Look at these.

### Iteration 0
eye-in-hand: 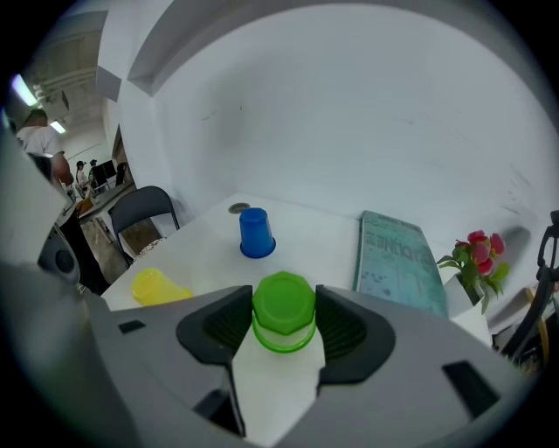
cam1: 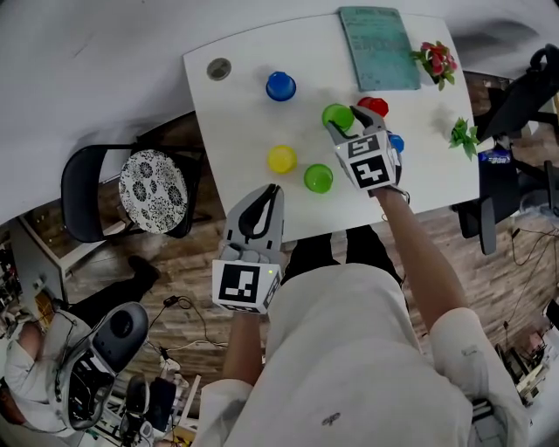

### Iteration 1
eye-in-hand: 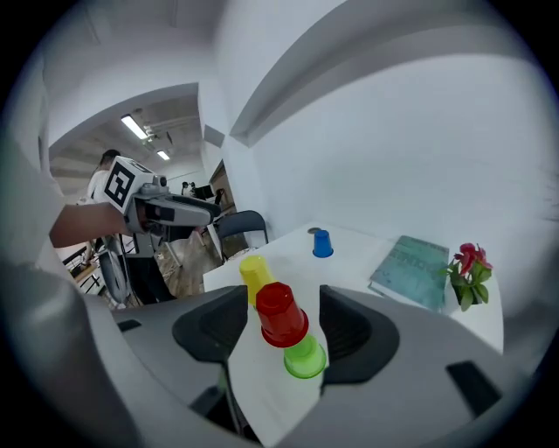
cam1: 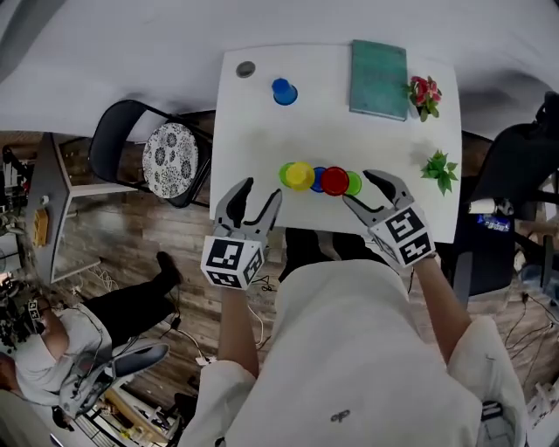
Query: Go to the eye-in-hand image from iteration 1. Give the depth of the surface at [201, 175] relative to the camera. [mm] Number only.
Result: 4985
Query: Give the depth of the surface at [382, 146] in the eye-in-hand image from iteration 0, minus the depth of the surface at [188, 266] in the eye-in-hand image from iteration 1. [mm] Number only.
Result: -1734
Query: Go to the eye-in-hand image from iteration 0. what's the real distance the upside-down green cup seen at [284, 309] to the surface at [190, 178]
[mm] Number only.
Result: 784
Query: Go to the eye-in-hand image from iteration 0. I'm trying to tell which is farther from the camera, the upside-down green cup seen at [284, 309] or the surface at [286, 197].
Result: surface at [286, 197]
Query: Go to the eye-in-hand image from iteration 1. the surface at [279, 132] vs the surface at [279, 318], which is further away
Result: surface at [279, 132]
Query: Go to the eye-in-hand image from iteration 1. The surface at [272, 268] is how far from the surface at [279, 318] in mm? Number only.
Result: 308
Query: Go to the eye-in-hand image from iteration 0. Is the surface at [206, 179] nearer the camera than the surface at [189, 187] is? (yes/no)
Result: yes
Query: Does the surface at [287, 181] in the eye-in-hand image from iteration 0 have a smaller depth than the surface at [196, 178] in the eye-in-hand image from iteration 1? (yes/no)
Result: yes
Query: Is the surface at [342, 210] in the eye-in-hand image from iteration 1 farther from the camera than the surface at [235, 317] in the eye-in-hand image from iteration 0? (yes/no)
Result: yes
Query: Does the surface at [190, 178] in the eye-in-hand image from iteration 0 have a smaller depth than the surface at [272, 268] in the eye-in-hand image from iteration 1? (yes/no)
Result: no
